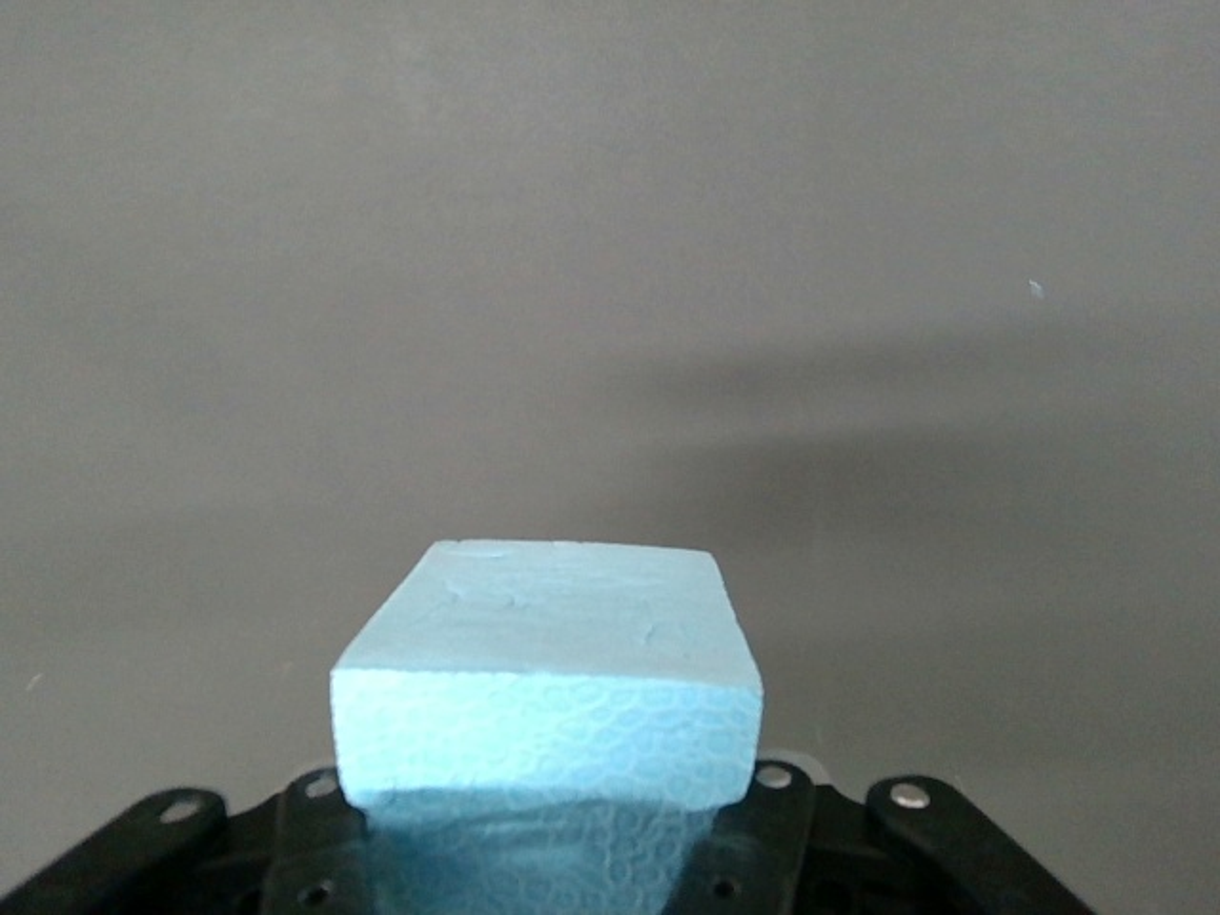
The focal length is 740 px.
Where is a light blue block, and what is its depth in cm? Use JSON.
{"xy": [527, 675], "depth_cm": 10.8}
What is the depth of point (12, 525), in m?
0.479
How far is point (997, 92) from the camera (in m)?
0.387
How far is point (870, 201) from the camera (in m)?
0.406
